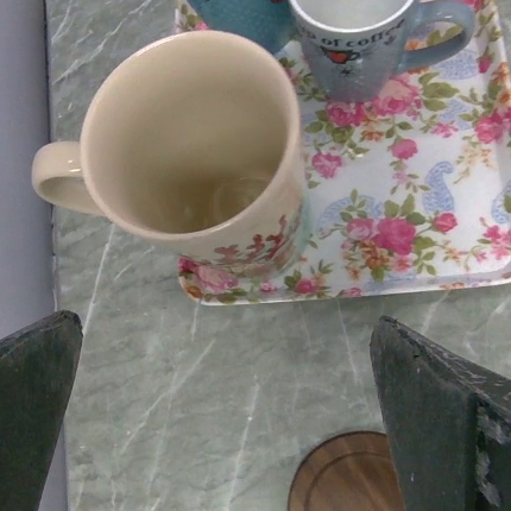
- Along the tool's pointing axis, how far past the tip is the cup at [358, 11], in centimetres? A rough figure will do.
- Around 19 centimetres
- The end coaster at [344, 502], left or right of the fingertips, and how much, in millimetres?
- Right 63 millimetres
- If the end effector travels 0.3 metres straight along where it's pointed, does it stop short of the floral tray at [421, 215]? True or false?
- False
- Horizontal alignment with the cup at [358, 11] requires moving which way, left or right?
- Right
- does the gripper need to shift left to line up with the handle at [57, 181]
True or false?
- True
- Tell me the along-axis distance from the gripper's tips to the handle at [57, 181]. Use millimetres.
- Around 103 millimetres
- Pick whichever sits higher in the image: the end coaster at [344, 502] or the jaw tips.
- The jaw tips
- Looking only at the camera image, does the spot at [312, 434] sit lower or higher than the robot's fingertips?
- Lower
